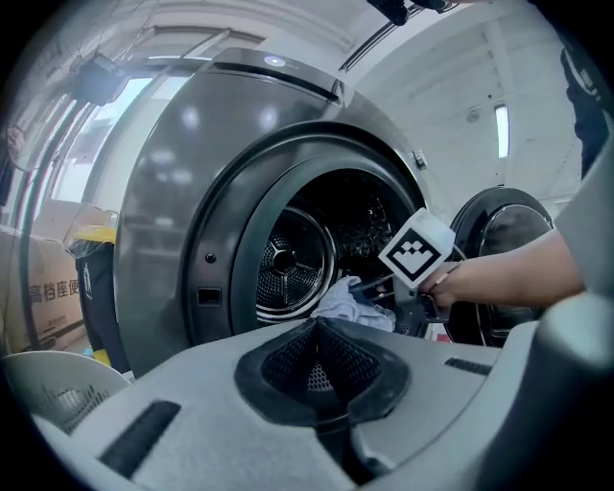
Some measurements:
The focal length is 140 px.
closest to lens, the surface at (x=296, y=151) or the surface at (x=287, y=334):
the surface at (x=287, y=334)
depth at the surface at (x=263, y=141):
112 mm
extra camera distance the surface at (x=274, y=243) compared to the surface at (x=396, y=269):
422 mm
